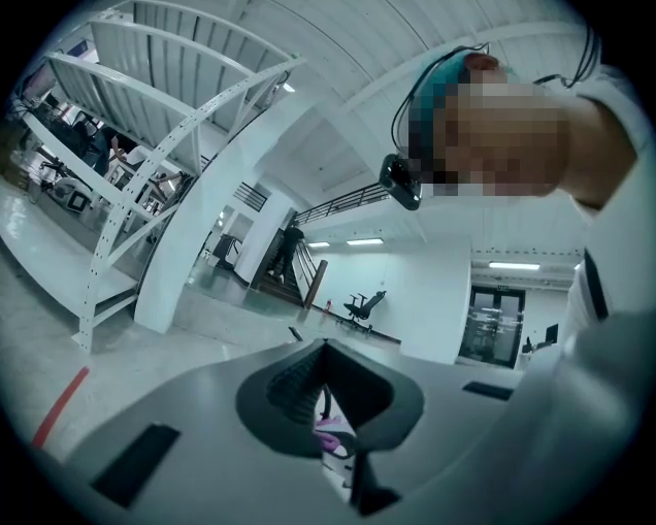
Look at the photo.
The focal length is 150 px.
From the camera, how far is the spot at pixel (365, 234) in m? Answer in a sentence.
The camera is separated from the spot at pixel (365, 234) by 4.47m.
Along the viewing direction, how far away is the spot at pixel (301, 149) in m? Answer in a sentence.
Relative to the camera, the spot at pixel (301, 149) sits at a depth of 5.17m.
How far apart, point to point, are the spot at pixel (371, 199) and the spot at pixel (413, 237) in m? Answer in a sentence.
In the real scene, the spot at pixel (371, 199) and the spot at pixel (413, 237) are separated by 1.46m, point to point.
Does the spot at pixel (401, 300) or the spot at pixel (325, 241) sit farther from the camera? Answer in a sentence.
Comparing how far the spot at pixel (401, 300) and the spot at pixel (325, 241) are from the camera, the farther is the spot at pixel (325, 241).
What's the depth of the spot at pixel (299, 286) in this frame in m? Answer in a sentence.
The spot at pixel (299, 286) is at a depth of 4.25m.
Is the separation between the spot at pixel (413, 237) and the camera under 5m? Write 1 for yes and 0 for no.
1
